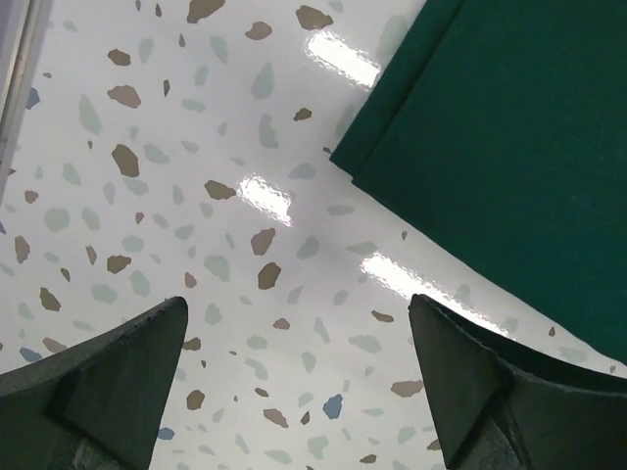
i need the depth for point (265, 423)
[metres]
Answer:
0.274 metres
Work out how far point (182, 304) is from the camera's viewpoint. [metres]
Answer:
0.144 metres
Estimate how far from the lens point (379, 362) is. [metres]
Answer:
0.244 metres
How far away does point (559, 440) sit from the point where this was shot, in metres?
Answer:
0.060 metres
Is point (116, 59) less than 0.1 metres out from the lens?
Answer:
no
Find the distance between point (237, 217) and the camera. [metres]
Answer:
0.231 metres
